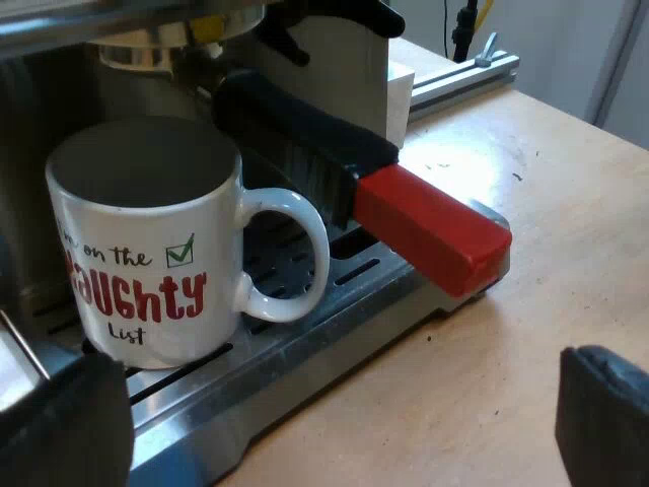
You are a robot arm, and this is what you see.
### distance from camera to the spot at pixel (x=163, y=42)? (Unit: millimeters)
about 208 mm

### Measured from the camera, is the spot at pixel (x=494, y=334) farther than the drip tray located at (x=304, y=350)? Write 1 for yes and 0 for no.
1

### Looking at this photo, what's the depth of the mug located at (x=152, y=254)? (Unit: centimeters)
about 25.2 cm

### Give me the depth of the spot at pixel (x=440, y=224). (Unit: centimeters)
about 17.4 cm

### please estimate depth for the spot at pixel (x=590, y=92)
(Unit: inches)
about 57.7 in

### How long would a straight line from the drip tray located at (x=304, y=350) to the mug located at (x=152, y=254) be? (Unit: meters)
about 0.105 m

